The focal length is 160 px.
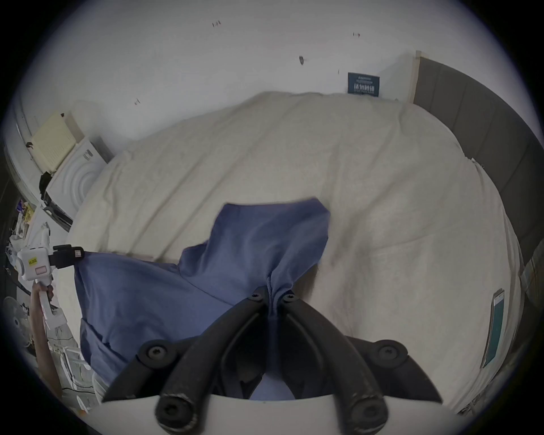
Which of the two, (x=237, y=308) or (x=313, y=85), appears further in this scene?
(x=313, y=85)

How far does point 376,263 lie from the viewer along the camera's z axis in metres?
0.169

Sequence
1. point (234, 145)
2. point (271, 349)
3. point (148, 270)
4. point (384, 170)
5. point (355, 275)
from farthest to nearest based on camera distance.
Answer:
point (234, 145) → point (384, 170) → point (148, 270) → point (355, 275) → point (271, 349)

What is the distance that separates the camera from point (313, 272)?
0.182 m

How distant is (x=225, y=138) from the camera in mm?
408

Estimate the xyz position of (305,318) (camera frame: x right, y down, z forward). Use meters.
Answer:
(0.016, 0.048, 0.067)

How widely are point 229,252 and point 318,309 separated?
12.7 cm

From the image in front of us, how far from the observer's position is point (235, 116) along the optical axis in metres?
0.500

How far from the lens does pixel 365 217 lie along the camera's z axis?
7.99 inches

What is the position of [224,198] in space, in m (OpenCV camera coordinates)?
(-0.083, -0.034, 0.275)

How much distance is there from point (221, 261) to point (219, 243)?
0.027 metres

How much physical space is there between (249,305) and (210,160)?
0.359m

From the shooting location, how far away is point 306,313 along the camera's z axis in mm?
72

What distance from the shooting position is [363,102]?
0.467 m

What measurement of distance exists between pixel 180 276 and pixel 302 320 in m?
0.197

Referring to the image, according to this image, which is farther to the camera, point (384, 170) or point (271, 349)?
point (384, 170)

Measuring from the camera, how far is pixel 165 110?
67.7cm

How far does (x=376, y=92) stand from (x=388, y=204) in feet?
2.614

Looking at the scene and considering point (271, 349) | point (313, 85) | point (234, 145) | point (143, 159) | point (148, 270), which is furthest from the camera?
point (313, 85)

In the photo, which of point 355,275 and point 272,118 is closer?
point 355,275

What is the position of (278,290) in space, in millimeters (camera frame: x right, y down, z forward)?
(4, 50, 104)

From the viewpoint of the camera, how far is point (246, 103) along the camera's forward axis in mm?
560

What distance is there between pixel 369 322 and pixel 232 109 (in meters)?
0.767
